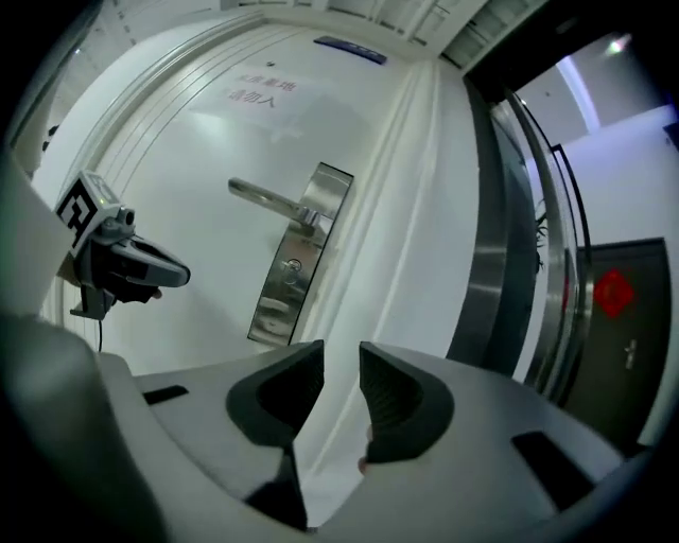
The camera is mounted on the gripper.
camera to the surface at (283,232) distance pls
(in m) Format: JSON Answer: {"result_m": 0.251}
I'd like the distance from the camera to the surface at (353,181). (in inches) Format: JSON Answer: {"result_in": 11.0}
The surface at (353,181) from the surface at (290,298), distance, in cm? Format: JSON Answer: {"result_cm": 23.6}
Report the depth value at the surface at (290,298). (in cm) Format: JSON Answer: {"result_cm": 24.0}
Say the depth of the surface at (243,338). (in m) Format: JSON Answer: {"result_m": 0.228}
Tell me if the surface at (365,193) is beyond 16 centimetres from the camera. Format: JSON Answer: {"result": true}
